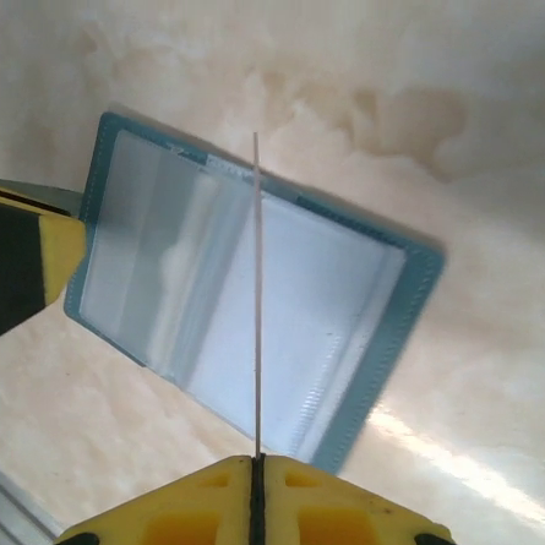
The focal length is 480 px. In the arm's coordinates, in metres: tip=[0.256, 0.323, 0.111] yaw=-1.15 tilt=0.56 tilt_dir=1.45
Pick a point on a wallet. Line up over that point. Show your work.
Wallet: at (354, 305)
Spot straight below the gripper: (380, 355)
Offset right in the image ≈ -0.009 m
Offset up in the image ≈ 0.018 m
Image right, in the arm's axes = (cos(yaw), sin(yaw)) = (cos(-1.15), sin(-1.15)) = (0.408, -0.913)
Image up, in the arm's axes = (-sin(yaw), cos(yaw)) = (0.913, 0.408)
Move = offset right × image right + offset up × image up = -0.009 × (0.408, -0.913) + 0.018 × (0.913, 0.408) = (0.013, 0.016) m
Target = tip + move = (0.256, 0.323) + (0.013, 0.016) = (0.269, 0.339) m
Distance to move = √(0.013² + 0.016²) = 0.021 m
Lined up already (within 0.02 m)? 0.021 ≥ 0.02, so no
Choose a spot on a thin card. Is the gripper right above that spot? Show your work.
Thin card: at (256, 294)
Spot straight below the gripper: (380, 355)
Offset right in the image ≈ -0.048 m
Offset up in the image ≈ 0.020 m
Image right, in the arm's axes = (cos(yaw), sin(yaw)) = (cos(-1.15), sin(-1.15)) = (0.408, -0.913)
Image up, in the arm's axes = (-sin(yaw), cos(yaw)) = (0.913, 0.408)
Move = offset right × image right + offset up × image up = -0.048 × (0.408, -0.913) + 0.020 × (0.913, 0.408) = (-0.001, 0.052) m
Target = tip + move = (0.256, 0.323) + (-0.001, 0.052) = (0.255, 0.375) m
Distance to move = √((-0.001)² + 0.052²) = 0.052 m
Lined up (within 0.02 m)? 0.052 ≥ 0.02, so no
